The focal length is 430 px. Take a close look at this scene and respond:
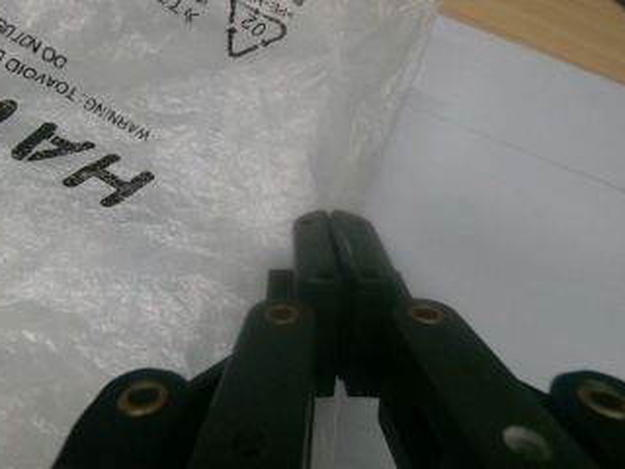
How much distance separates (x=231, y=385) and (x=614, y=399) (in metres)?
0.052

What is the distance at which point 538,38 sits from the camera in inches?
8.22

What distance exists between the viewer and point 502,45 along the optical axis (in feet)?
0.589

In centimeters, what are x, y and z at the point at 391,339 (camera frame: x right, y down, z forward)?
(1.3, 1.8, 7.3)

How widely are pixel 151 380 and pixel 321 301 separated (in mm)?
34

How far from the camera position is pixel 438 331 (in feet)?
0.226

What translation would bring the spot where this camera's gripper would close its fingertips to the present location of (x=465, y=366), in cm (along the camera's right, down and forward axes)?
(1.8, 1.2, -5.2)

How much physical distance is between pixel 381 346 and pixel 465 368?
2.0cm

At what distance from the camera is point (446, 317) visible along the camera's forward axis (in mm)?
72

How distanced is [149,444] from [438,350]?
0.042 m

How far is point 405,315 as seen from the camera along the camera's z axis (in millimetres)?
73

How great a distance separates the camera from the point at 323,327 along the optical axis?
82mm

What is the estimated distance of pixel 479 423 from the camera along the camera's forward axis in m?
0.051

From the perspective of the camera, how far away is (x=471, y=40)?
6.94 inches

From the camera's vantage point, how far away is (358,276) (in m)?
0.080

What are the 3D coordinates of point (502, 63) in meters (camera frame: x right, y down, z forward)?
(0.077, -0.070, 0.175)

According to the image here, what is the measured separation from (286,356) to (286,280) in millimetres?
28

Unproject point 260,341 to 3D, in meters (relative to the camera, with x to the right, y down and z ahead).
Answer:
(-0.008, 0.017, 0.066)

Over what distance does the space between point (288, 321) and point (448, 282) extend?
3.19 inches

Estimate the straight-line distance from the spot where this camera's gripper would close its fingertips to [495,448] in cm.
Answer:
6.9
